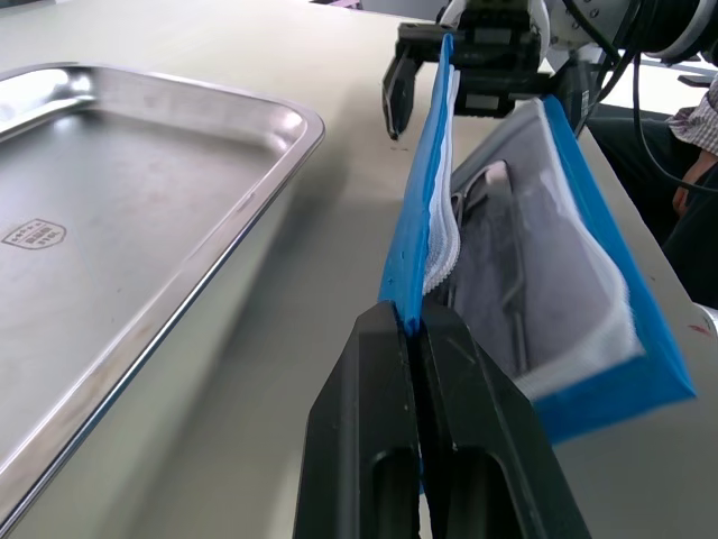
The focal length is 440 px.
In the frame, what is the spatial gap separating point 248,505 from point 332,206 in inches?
6.19

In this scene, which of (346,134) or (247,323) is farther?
(346,134)

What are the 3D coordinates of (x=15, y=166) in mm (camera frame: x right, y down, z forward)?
(-205, -61, 257)

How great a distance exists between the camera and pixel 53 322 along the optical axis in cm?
16.9

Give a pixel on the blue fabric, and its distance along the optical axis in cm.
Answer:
(403, 320), 8.3 cm

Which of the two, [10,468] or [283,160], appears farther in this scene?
[283,160]

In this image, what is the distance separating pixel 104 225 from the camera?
0.719ft

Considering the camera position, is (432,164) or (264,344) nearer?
(432,164)

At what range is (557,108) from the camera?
185mm

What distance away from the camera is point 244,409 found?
0.145 meters

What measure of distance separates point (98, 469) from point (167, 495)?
2.3 cm

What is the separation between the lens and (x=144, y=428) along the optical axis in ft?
0.451

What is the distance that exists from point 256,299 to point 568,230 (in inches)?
4.72

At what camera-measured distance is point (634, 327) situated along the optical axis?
0.307 ft

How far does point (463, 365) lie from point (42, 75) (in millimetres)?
341

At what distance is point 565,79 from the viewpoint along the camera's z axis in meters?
0.231

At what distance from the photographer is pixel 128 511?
11.9cm

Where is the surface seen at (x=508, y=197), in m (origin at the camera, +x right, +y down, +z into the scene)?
(0.056, -0.028, 0.167)
